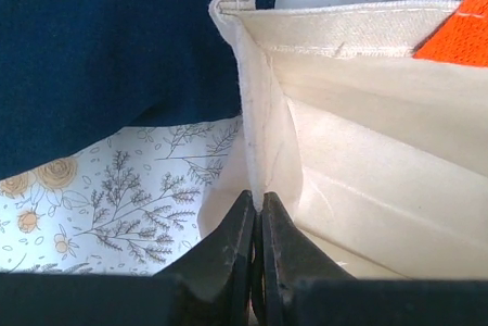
How far off are the gripper fingertips from the dark blue denim cloth seen at (84,40), in meters? No need to be exact. Tell me briefly. 0.21 m, roughly.
